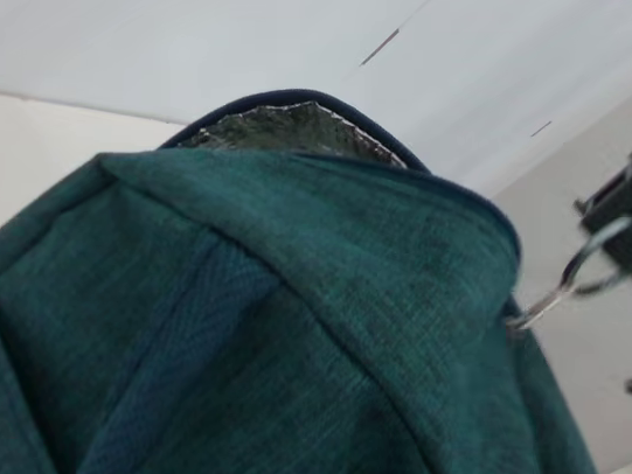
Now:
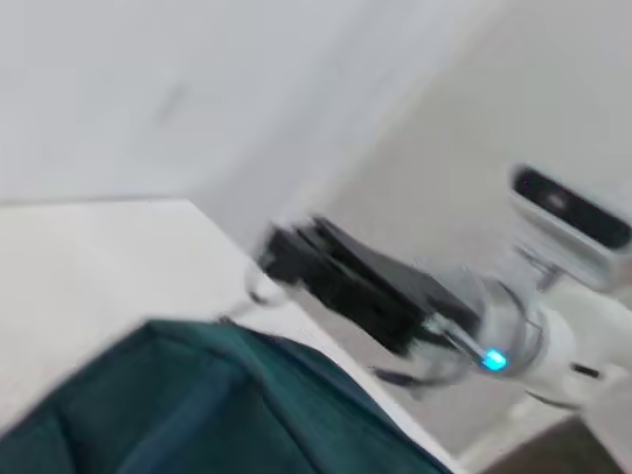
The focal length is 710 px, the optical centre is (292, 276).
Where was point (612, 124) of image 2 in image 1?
out of view
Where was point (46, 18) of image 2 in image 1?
out of view
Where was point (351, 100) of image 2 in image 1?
[567, 82]
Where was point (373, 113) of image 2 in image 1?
[584, 102]
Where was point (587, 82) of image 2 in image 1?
out of view
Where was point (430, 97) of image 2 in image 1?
out of view
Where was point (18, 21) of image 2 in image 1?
out of view
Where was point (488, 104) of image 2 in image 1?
out of view
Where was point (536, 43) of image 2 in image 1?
out of view
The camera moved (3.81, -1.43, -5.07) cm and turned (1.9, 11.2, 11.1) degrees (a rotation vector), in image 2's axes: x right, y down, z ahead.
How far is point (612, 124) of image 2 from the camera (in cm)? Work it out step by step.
In image 1: out of view, so can't triangulate
Depth by eye ≈ 154.5 cm
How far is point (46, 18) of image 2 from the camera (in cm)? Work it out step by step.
In image 1: out of view, so can't triangulate
Depth by eye ≈ 46.3 cm
